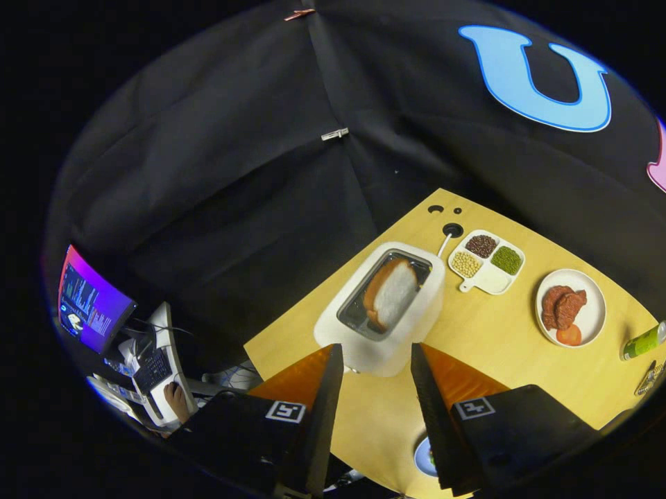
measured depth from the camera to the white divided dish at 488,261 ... 42 cm.
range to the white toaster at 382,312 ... 27 cm.
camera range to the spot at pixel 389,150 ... 75 cm.
